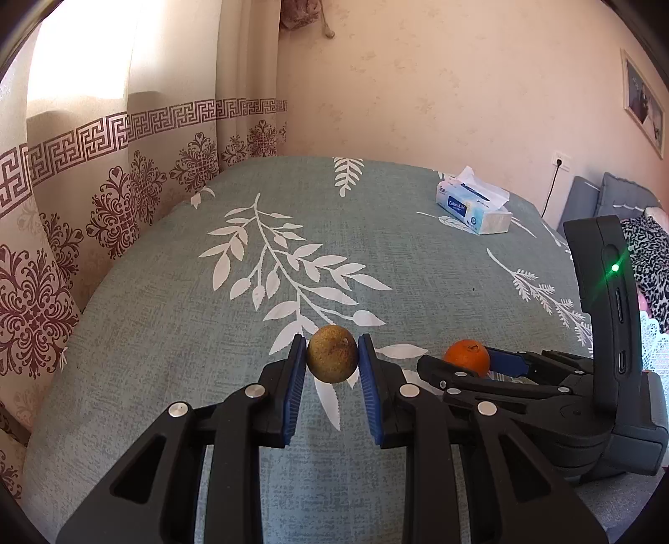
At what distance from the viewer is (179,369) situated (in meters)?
0.16

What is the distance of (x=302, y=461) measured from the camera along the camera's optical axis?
127 mm

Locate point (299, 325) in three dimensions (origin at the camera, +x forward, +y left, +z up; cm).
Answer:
(21.5, 2.8, -4.2)

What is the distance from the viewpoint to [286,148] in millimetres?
1059

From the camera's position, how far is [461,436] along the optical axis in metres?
0.06

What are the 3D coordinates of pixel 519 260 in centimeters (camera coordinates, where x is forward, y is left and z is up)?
(32.4, -29.3, 2.6)

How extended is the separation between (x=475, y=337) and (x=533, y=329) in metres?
0.09

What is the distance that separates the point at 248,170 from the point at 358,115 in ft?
2.46

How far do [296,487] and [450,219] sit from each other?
0.42 m

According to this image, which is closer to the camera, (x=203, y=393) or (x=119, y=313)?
(x=203, y=393)

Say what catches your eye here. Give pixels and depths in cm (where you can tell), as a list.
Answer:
- orange (467, 356): 16.6 cm
- brownish-green round fruit (333, 354): 11.3 cm
- pale blue lace basket (654, 343)
- green leaf-patterned bedspread (293, 234): 31.8 cm

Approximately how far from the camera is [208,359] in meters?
0.18

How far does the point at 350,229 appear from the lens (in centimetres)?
33.9

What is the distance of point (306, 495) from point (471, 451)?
0.354ft

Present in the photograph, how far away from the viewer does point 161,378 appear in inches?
5.89

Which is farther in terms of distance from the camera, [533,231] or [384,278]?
[533,231]

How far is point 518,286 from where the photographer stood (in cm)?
27.7

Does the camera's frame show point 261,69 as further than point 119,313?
Yes
